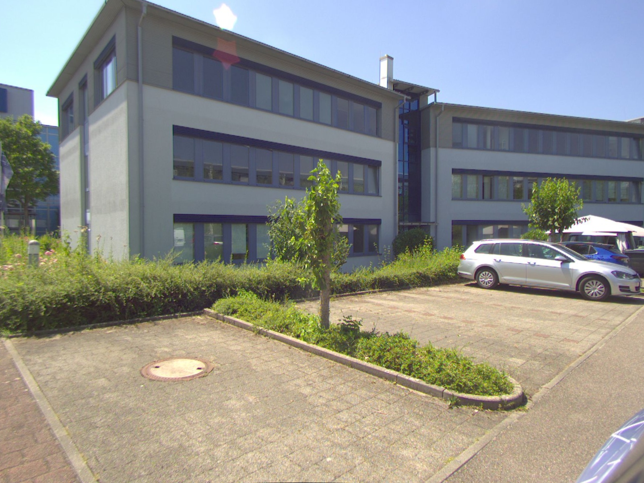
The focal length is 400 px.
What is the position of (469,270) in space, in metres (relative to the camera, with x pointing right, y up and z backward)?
(4.57, -0.86, -12.59)

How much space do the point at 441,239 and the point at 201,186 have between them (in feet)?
52.9

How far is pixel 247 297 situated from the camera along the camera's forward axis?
276 inches

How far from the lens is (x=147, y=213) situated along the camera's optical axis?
14.0 m

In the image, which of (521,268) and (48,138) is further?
(48,138)

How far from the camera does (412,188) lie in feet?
86.8

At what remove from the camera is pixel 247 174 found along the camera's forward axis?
673 inches

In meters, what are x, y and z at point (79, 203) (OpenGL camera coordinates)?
(-12.10, 1.85, -19.35)

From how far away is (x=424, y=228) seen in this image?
22.0 metres

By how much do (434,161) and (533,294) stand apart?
51.5 feet

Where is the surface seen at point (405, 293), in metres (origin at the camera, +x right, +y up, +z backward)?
(2.10, -1.27, -10.24)

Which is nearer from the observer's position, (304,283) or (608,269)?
(304,283)

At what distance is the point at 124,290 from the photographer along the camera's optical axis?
20.4ft

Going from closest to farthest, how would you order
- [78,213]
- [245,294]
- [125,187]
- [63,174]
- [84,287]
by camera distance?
[84,287]
[245,294]
[125,187]
[78,213]
[63,174]

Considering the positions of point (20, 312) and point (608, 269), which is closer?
point (20, 312)

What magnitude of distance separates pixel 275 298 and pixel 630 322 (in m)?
6.61

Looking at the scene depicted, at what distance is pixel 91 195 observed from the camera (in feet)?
57.2

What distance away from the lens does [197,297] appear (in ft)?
23.4

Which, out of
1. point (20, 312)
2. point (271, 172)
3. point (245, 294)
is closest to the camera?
point (20, 312)

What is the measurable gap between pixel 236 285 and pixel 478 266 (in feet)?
26.0

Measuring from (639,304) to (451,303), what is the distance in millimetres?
4458

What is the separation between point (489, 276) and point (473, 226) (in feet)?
54.2

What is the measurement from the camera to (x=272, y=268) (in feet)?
27.0
